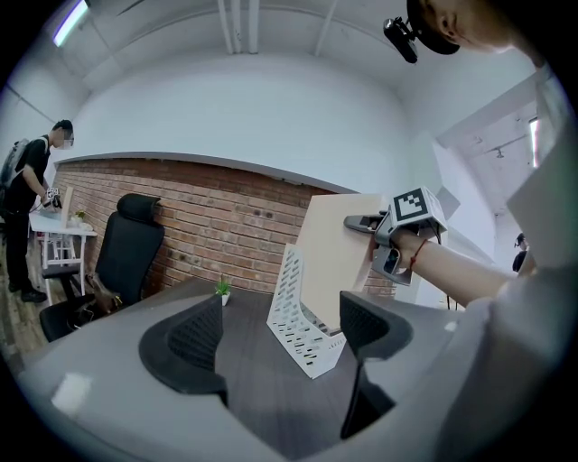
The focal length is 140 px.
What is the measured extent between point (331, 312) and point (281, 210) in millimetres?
618

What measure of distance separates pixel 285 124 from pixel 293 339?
1.015 metres

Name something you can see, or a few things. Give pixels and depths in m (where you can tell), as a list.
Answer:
- person (26, 207)
- folder (335, 263): 0.306 m
- file holder (297, 316): 0.336 m

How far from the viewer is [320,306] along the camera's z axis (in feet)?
0.977

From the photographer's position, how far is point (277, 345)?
33.8 cm

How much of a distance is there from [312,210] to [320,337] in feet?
1.179

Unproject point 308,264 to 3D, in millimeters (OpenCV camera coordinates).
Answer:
(56, 100, 377)

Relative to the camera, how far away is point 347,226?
305 millimetres

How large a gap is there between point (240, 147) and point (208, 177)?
0.280m

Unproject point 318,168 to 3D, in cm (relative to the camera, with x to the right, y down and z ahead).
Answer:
(16.4, -34.0, 70.6)

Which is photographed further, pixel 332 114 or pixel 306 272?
pixel 332 114

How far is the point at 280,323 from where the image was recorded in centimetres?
38.3

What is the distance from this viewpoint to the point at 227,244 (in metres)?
0.734

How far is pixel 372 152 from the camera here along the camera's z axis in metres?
0.790

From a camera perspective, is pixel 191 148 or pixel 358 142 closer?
pixel 191 148

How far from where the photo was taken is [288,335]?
33.4cm

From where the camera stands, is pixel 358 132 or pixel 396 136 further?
pixel 396 136

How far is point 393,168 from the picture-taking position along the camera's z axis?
2.670ft
